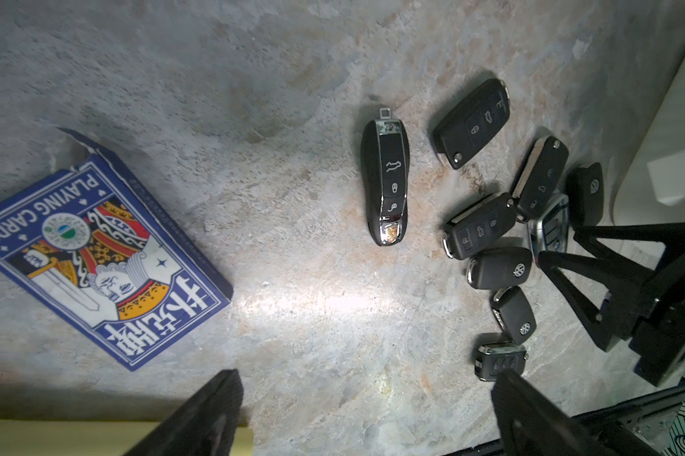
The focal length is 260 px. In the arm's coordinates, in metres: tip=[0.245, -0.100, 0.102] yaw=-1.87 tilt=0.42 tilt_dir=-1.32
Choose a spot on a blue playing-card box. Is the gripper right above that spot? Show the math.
Blue playing-card box: pixel (100, 256)
Spot straight below the gripper: (316, 277)
Error right in the picture ≈ -0.102 m
Error up in the picture ≈ 0.035 m
Picture right, in the arm's axes = (cos(yaw), sin(yaw)) = (cos(-1.87), sin(-1.87)) = (-0.295, -0.956)
Picture up, in the arm's axes = (-sin(yaw), cos(yaw)) = (0.956, -0.295)
Move = error right * picture right + error up * picture up = -0.102 * (-0.295, -0.956) + 0.035 * (0.956, -0.295) = (0.064, 0.087) m
Goal = tip + move = (0.245, -0.100) + (0.064, 0.087) = (0.309, -0.013) m
Length of the move = sqrt(0.064^2 + 0.087^2) = 0.108 m
Lined up (within 0.02 m)? 0.108 >= 0.02, so no
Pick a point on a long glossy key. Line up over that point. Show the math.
Long glossy key: pixel (387, 188)
Spot straight below the gripper: (316, 277)
Error right in the picture ≈ 0.043 m
Error up in the picture ≈ 0.057 m
Picture right, in the arm's axes = (cos(yaw), sin(yaw)) = (cos(-1.87), sin(-1.87)) = (-0.295, -0.956)
Picture up, in the arm's axes = (-sin(yaw), cos(yaw)) = (0.956, -0.295)
Move = error right * picture right + error up * picture up = 0.043 * (-0.295, -0.956) + 0.057 * (0.956, -0.295) = (0.042, -0.058) m
Goal = tip + move = (0.245, -0.100) + (0.042, -0.058) = (0.287, -0.158) m
Length of the move = sqrt(0.042^2 + (-0.058)^2) = 0.072 m
Already lined up (within 0.02 m)? 0.072 >= 0.02, so no
